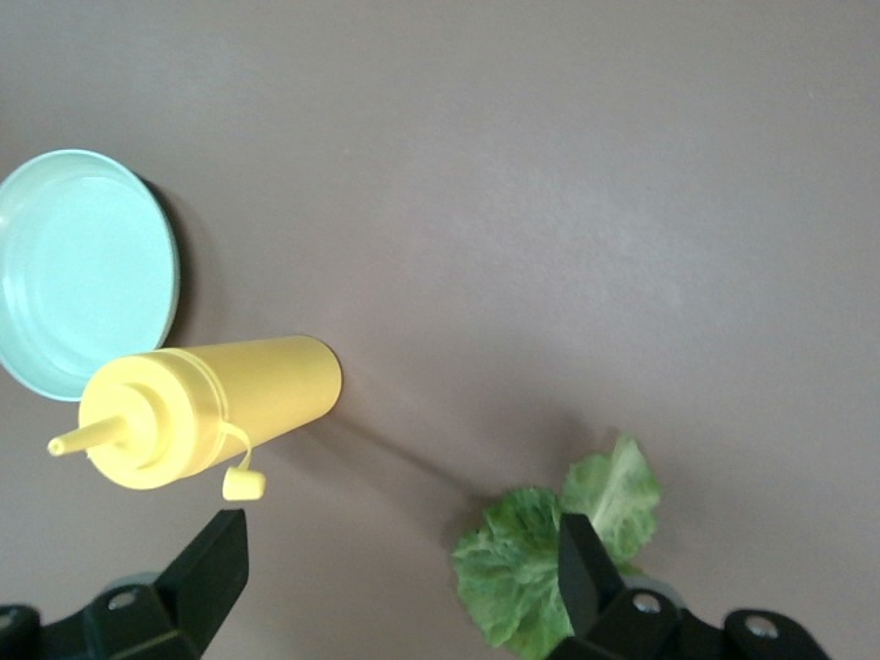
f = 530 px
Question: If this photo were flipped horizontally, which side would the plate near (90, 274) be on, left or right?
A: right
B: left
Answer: A

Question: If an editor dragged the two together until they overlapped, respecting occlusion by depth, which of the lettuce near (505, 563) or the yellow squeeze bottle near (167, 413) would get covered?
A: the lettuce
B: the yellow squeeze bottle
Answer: A

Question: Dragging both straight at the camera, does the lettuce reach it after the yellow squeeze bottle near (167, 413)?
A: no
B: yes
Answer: B

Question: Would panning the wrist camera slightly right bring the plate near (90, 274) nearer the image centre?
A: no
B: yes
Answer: A

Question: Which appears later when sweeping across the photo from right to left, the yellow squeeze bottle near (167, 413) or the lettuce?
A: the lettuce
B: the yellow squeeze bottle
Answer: B

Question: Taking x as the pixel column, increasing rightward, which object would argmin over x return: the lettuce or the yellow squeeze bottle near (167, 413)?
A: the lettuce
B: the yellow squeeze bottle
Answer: B

